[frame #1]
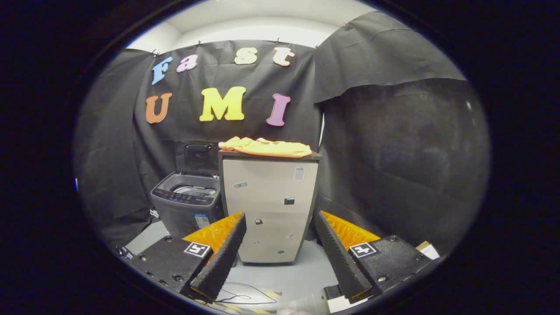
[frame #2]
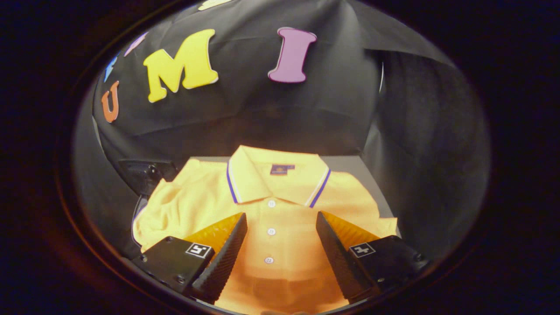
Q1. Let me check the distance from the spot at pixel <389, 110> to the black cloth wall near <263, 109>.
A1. They're about 50.2 cm apart.

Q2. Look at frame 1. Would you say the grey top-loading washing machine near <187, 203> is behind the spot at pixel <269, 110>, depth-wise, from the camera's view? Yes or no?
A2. no

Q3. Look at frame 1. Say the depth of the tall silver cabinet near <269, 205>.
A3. Close to 53.7 cm.

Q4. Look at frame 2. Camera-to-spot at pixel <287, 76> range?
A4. Somewhere near 44.2 cm.

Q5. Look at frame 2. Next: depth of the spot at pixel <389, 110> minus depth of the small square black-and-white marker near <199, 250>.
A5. About 33.2 cm further away.

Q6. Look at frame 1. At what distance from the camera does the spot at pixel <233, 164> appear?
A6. 47.5 cm, roughly.

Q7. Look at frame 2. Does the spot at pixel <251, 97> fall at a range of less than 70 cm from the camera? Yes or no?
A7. yes

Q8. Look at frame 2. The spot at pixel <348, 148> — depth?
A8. I'd estimate 60.1 cm.

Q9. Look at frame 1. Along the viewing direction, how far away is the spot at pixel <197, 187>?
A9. The spot at pixel <197, 187> sits about 70.4 cm away.

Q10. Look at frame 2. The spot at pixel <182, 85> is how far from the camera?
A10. It's about 36.5 cm away.

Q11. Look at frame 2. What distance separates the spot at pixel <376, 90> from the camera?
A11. Maybe 39.2 cm.

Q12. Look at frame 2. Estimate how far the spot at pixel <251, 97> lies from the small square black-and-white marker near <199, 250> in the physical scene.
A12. approx 55.0 cm

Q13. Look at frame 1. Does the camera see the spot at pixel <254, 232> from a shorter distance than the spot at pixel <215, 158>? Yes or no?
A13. yes

